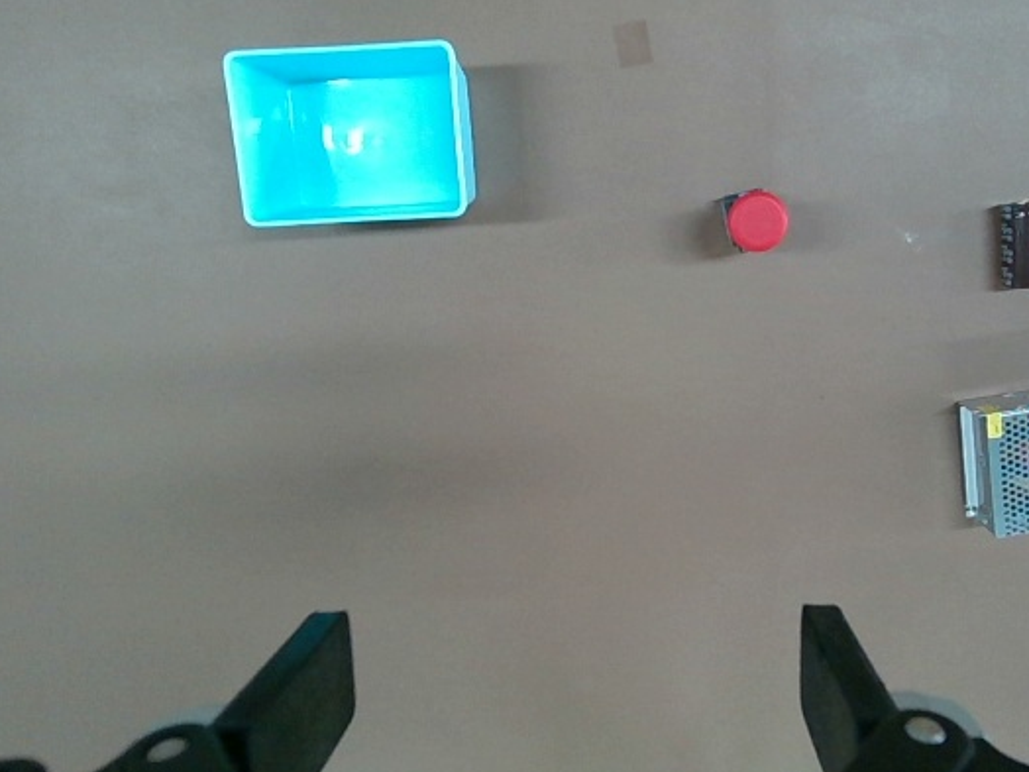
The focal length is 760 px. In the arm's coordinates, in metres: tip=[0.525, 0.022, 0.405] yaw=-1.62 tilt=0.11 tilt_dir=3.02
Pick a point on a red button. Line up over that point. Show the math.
Red button: pixel (760, 213)
Going straight down, the gripper lands at: (618, 313)
Offset right in the image ≈ 0.093 m
Offset up in the image ≈ 0.074 m
Image right, in the arm's axes = (cos(yaw), sin(yaw)) = (cos(-1.62), sin(-1.62)) = (-0.049, -0.999)
Image up, in the arm's axes = (-sin(yaw), cos(yaw)) = (0.999, -0.049)
Move = offset right × image right + offset up × image up = 0.093 × (-0.049, -0.999) + 0.074 × (0.999, -0.049) = (0.069, -0.097) m
Goal = tip + move = (0.525, 0.022) + (0.069, -0.097) = (0.594, -0.075) m
Length of the move = √(0.069² + (-0.097)²) = 0.119 m
Lined up to begin with (within 0.02 m)? 0.119 ≥ 0.02, so no
